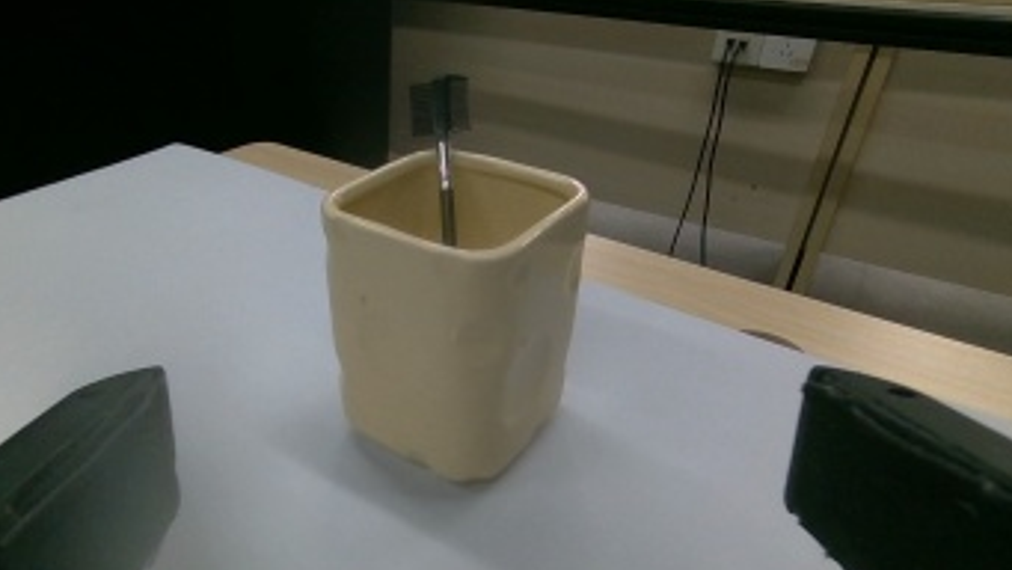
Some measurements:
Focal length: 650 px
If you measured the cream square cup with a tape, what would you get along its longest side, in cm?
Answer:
13.7
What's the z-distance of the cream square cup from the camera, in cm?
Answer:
21.1
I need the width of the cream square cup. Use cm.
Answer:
9.2
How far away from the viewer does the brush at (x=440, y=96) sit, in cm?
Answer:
26.9
